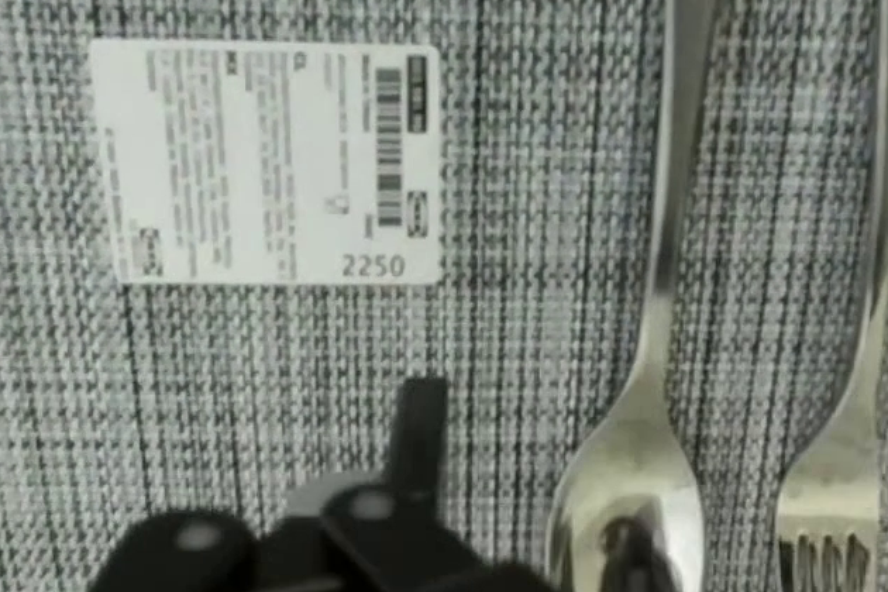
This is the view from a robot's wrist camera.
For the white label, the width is six centimetres.
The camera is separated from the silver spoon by nineteen centimetres.
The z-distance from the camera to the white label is nineteen centimetres.
